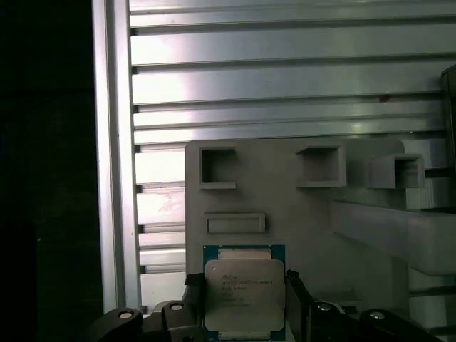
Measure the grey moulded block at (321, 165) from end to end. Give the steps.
Physical span: about 3.7 cm
Endpoints: (321, 143), (322, 187)
Span in pixels = sqrt((322 - 321)^2 + (187 - 143)^2) = 44 px
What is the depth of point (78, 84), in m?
1.106
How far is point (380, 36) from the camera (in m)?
0.289
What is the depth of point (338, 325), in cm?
10.0
